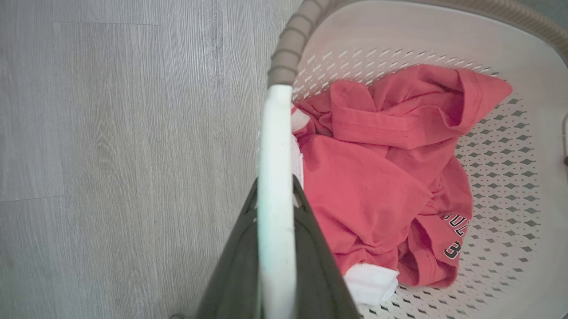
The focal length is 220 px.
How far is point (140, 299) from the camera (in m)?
0.395
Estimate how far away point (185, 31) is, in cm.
43.6
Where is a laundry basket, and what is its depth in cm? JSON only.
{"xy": [349, 40], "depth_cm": 13.8}
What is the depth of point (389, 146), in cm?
19.7
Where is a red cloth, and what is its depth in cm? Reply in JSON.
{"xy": [387, 185], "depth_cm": 17.9}
